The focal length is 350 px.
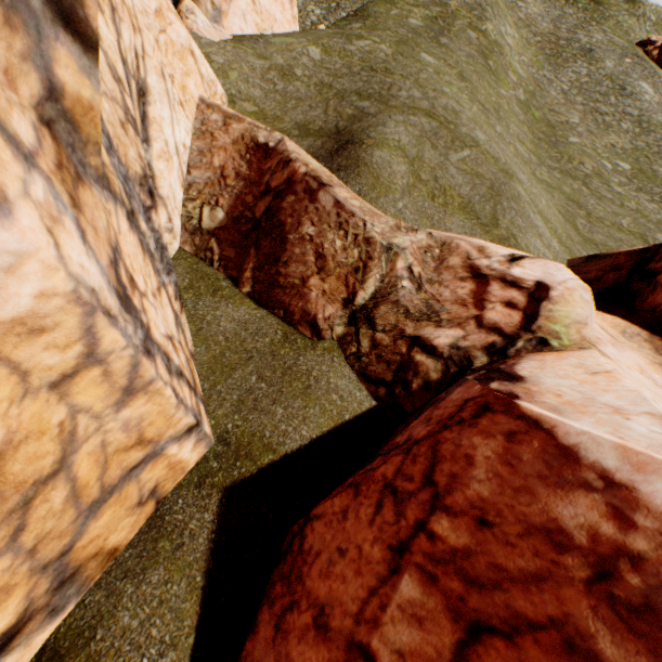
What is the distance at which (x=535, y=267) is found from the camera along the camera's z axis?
7689mm

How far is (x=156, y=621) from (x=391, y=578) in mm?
3162

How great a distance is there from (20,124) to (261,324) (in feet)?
17.7

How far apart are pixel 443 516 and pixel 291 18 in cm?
3076

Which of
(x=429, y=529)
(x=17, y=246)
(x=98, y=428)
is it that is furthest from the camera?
(x=98, y=428)

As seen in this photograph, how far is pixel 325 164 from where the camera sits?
1146 cm

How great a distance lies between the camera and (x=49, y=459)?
3513 mm

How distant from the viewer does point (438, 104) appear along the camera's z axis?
47.5ft

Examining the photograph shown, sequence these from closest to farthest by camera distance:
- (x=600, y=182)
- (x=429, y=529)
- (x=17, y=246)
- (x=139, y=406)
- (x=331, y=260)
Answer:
(x=17, y=246) < (x=429, y=529) < (x=139, y=406) < (x=331, y=260) < (x=600, y=182)

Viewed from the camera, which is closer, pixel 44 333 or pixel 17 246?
pixel 17 246

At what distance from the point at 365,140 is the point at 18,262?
11728 millimetres

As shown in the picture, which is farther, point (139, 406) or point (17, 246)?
point (139, 406)

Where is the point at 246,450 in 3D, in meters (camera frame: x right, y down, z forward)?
(-1.49, 2.10, 6.15)

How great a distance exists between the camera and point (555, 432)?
3637 mm

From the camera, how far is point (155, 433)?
4.94 m

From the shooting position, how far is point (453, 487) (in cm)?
380

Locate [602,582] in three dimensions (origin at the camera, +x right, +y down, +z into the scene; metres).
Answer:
(2.17, 2.00, 2.77)

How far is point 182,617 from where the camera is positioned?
14.7ft

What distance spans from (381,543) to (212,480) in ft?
10.4

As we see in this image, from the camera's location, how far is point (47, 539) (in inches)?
150

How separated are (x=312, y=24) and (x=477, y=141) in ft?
116

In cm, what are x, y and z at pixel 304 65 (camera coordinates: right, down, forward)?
(-122, -1251, 1623)
